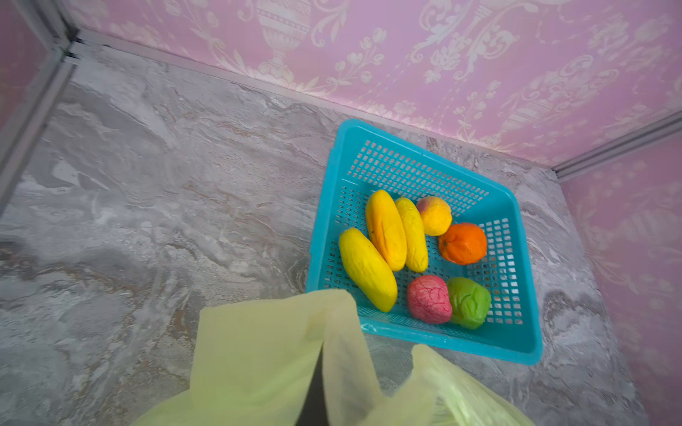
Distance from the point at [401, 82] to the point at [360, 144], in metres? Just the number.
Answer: 0.192
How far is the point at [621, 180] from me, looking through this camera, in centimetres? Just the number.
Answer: 64.0
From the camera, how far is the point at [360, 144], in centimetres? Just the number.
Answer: 37.8
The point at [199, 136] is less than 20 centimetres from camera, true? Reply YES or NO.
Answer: NO
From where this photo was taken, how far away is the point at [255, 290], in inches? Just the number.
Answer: 12.9
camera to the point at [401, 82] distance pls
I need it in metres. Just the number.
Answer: 0.475
